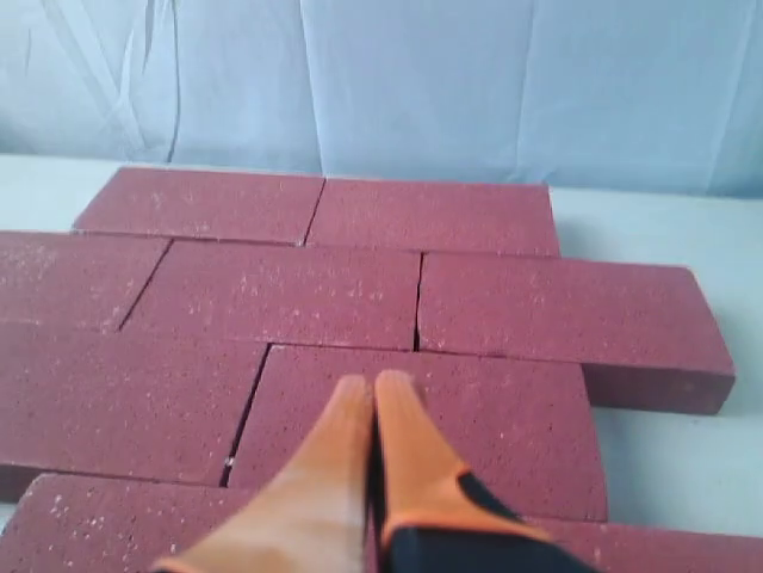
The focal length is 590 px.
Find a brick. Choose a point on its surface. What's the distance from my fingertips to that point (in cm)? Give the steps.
Where the fingertips would meet: pixel (377, 419), depth ≈ 12.0 cm
Brick: pixel (637, 322), depth ≈ 47.3 cm
Forward = object depth - fingertip depth = 47.3 - 12.0 = 35.3 cm
Right of the fingertips ≈ 20.6 cm
Down from the fingertips ≈ 1.6 cm
Distance = √(forward² + right² + down²) = √(35.3² + 20.6² + 1.6²) = 40.9 cm
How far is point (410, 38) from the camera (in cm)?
63.7
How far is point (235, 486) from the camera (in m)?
0.374
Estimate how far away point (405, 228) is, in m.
0.572
